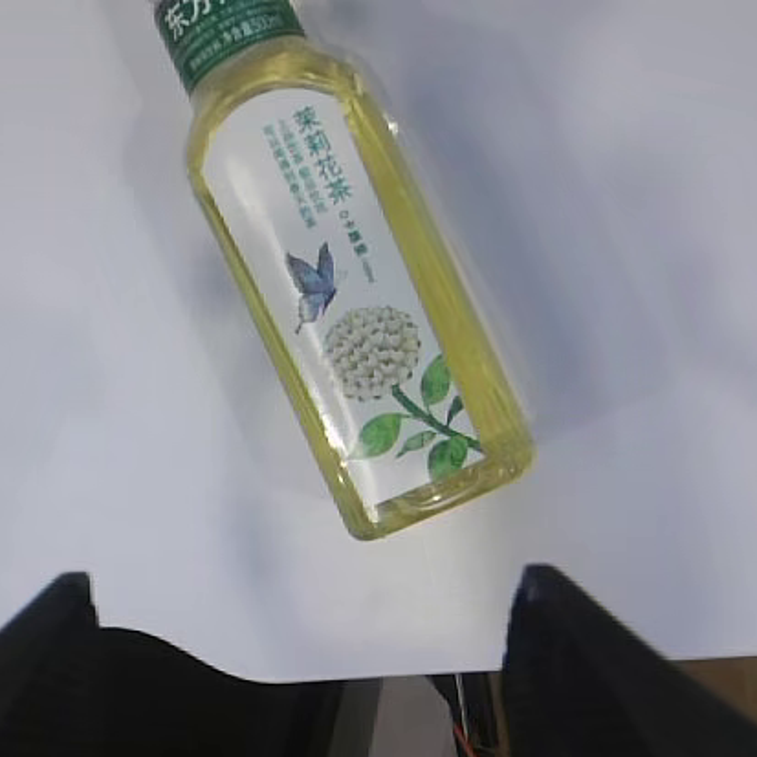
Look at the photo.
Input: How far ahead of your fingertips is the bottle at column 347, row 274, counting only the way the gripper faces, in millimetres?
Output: About 137 millimetres along the axis.
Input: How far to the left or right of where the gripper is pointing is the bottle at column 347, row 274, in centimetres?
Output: Should be 1.6 centimetres to the right.
